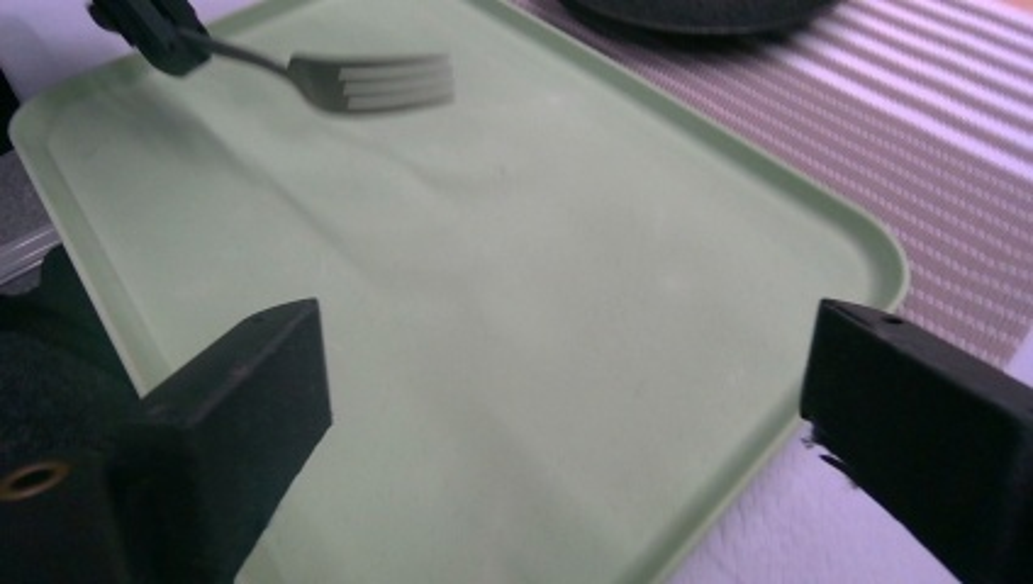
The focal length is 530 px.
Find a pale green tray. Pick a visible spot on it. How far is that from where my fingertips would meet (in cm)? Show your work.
Where the fingertips would meet: at (557, 332), depth ~ 11.2 cm
Pale green tray: at (568, 261), depth ~ 22.9 cm
Forward = object depth - fingertip depth = 22.9 - 11.2 = 11.7 cm
Right of the fingertips ~ 1.5 cm
Down from the fingertips ~ -2.2 cm
Total distance = sqrt(forward**2 + right**2 + down**2) = sqrt(11.7**2 + 1.5**2 + (-2.2)**2) = 12.0 cm
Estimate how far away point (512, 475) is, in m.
0.180
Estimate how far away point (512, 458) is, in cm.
18.3
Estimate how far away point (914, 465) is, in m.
0.074
